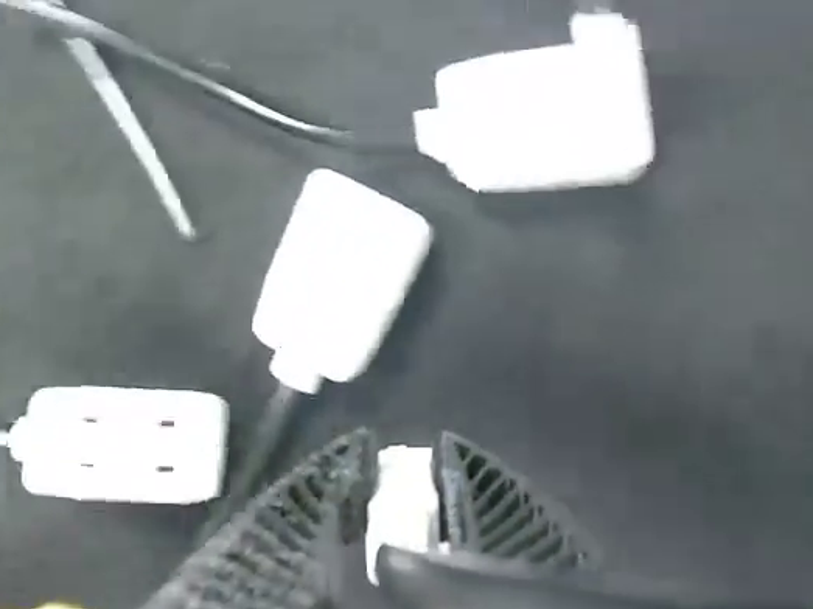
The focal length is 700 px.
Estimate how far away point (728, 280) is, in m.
0.199
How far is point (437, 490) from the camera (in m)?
0.121
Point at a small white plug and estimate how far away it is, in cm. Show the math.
Pixel: (403, 511)
Edge pixels: (367, 514), (437, 514)
Size in the image = 437 − 367 = 70 px
Actual size ≈ 1.2 cm
Depth = focal length × actual size / size in the image = 700 × 1.2 / 70 = 12.0 cm
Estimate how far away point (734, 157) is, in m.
0.200
